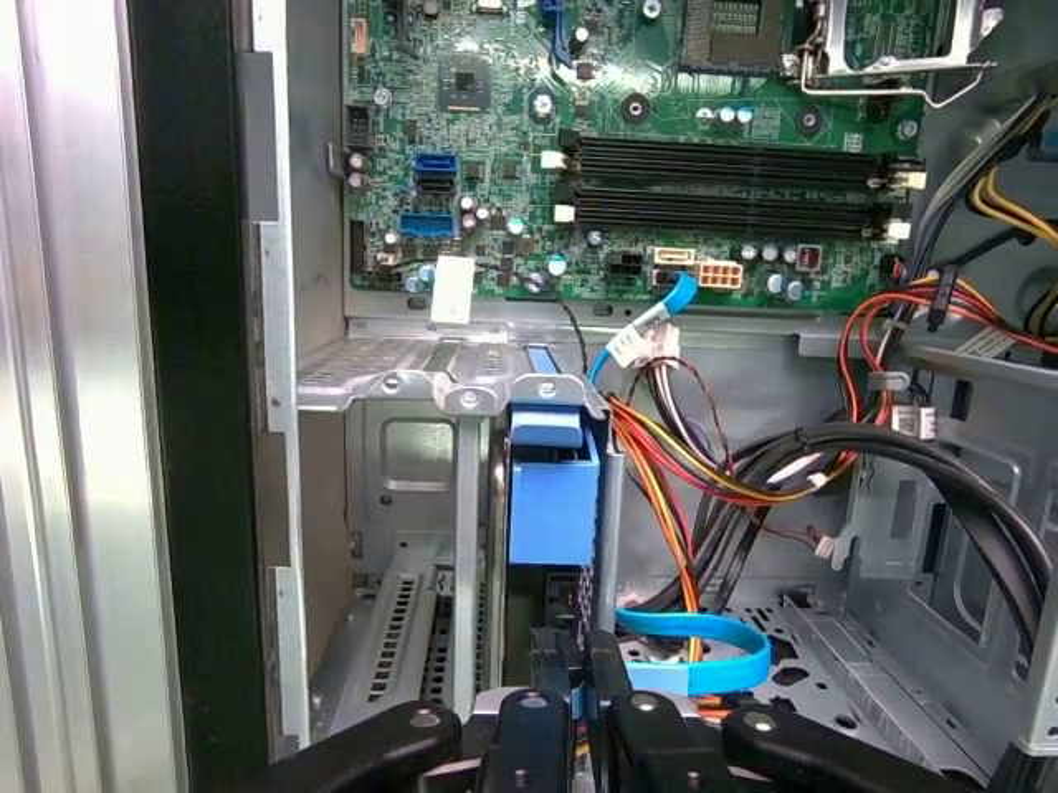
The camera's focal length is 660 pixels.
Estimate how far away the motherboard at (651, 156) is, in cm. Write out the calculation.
Real size ≈ 24.0 cm
Opposite edges: (347, 156), (915, 156)
Apparent size = 915 − 347 = 568 px
Depth = focal length × real size / apparent size = 660 × 24.0 / 568 = 27.9 cm
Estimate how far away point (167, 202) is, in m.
0.13
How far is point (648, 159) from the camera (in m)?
0.28
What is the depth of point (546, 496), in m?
0.16
